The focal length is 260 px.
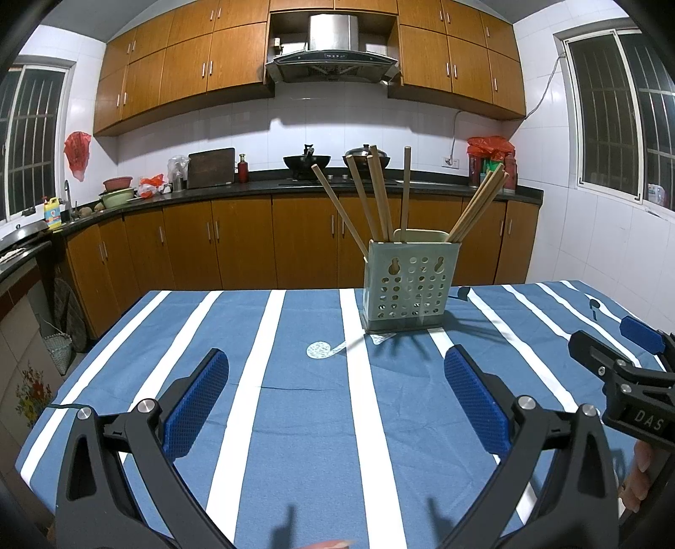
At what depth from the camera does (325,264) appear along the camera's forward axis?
159.6cm

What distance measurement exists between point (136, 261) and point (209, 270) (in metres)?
0.638

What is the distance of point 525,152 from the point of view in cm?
155.9

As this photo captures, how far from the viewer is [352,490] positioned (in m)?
0.164

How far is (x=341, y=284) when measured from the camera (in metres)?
1.658

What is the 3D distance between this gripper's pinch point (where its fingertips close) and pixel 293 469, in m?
0.154

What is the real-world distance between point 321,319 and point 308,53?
1.624m

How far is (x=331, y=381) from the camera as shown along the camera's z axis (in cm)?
29.2

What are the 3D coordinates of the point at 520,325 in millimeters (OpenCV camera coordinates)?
(338, 94, 384)

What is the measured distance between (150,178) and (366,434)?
2.507 meters

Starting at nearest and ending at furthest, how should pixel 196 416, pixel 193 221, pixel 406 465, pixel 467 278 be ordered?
pixel 196 416
pixel 406 465
pixel 193 221
pixel 467 278

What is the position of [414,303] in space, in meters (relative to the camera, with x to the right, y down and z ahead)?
(0.116, 0.042, 0.372)

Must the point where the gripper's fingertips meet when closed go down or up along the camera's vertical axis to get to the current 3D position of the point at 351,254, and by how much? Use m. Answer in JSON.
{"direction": "up", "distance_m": 0.155}

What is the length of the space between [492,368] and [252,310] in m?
0.393

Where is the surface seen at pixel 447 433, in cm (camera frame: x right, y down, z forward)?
(11.4, 16.3, 21.3)

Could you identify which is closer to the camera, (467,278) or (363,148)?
(363,148)

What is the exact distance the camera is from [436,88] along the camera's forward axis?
1.366m

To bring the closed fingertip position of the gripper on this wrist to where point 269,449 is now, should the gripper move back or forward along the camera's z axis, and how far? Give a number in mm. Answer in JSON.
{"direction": "forward", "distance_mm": 70}

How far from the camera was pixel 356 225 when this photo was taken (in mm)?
1513

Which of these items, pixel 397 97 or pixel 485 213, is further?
pixel 397 97

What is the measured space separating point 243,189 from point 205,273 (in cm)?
59.6

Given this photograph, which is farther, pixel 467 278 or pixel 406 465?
pixel 467 278

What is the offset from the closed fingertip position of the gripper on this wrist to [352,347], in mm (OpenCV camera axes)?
(22, 67, 222)

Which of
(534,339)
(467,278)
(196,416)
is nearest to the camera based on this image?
(196,416)

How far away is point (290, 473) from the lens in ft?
0.585

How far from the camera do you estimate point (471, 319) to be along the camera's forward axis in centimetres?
41.0

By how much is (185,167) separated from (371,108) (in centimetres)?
154.9
